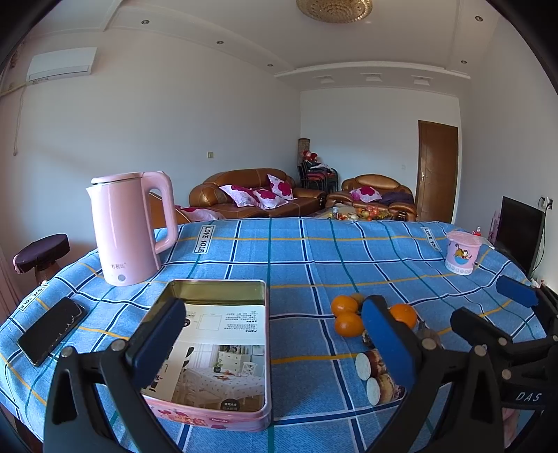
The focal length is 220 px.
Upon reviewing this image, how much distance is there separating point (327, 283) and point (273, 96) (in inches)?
161.92

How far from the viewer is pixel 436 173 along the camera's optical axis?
10.119 feet

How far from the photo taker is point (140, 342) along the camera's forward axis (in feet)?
0.216

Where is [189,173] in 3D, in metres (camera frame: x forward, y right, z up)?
(2.460, -1.053, 0.820)

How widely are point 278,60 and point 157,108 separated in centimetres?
223.9

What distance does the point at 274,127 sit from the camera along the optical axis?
3.614 meters

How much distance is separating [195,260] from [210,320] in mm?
190

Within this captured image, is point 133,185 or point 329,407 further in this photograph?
point 133,185

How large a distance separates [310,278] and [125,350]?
1.157ft

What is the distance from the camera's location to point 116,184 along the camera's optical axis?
0.971ft

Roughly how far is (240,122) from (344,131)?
2.228m

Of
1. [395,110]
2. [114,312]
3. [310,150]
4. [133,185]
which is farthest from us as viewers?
[310,150]

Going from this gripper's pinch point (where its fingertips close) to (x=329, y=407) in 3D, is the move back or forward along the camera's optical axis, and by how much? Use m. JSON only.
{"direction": "forward", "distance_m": 0.021}

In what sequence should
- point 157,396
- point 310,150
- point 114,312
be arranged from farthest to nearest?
1. point 310,150
2. point 114,312
3. point 157,396

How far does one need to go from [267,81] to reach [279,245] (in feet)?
13.072

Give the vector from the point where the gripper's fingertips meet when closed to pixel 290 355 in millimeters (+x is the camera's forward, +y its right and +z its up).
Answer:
(92, 21, -102)

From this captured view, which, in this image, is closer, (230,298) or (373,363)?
(373,363)

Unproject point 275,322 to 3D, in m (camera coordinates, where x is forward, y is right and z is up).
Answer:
(0.281, 0.004, -0.116)

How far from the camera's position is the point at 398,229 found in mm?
511

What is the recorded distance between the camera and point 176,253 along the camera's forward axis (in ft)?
1.507

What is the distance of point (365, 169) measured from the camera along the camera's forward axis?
12.586ft

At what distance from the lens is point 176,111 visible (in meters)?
2.061

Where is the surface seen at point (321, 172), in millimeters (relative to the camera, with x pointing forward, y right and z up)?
(3823, 918, 1246)

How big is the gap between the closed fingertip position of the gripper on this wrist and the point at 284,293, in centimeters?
22.1

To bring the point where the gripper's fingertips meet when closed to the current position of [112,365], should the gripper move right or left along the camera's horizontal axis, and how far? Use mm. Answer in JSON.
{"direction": "left", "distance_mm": 57}

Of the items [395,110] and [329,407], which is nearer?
[329,407]

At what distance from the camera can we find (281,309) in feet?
1.001
